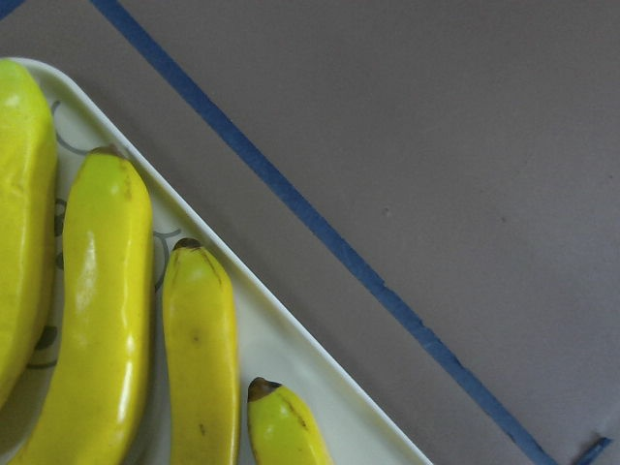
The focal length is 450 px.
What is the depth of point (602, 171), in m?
0.276
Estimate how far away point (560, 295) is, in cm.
26.9
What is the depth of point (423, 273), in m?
0.253
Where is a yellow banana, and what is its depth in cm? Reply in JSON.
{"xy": [199, 305], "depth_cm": 20.3}
